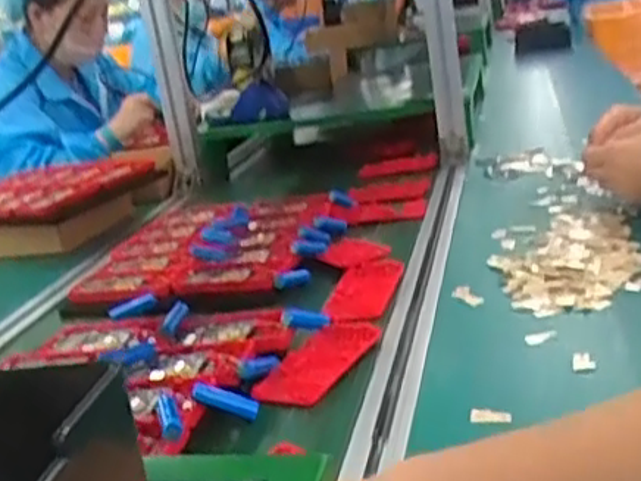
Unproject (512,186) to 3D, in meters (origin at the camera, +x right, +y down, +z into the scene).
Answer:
(0.254, -0.072, 1.157)

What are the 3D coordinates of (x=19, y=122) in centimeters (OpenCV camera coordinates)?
(-61.2, -24.0, 171.8)

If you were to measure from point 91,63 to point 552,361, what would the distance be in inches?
57.38

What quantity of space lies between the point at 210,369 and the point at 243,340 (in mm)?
55

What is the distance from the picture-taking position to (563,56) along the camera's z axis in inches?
103.50

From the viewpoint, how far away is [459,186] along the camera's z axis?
3.946 ft

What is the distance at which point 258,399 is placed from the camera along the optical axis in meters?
0.673

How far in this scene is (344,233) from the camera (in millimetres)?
1043

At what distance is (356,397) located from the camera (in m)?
0.647

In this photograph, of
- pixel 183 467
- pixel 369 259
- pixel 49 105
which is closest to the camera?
pixel 183 467

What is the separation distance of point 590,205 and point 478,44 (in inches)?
65.72

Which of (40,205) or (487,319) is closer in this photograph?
(487,319)

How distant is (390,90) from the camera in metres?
2.762

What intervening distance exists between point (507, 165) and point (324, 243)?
379 millimetres

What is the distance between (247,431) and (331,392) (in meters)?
0.073

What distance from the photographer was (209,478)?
0.373 meters

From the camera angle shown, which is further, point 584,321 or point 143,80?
point 143,80

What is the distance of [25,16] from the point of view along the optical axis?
1.783 meters

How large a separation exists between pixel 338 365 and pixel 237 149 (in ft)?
3.126

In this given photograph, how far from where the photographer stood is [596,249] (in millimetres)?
850

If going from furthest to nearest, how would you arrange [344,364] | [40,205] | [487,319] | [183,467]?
1. [40,205]
2. [487,319]
3. [344,364]
4. [183,467]

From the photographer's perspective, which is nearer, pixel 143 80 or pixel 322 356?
pixel 322 356

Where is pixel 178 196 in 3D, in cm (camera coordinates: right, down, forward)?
(-24.2, -7.5, 145.2)
